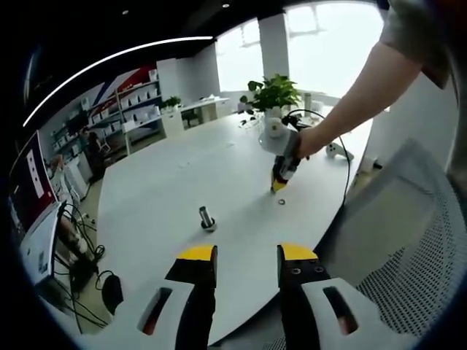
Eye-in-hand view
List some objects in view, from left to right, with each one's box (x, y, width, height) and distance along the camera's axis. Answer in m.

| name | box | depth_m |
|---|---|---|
| green potted plant | [165, 96, 16, 14] | 2.780 |
| metal cylinder | [199, 206, 14, 22] | 0.331 |
| green potted plant | [240, 74, 59, 43] | 0.902 |
| metal cylinder | [304, 93, 8, 24] | 1.068 |
| white game controller | [325, 142, 29, 19] | 0.568 |

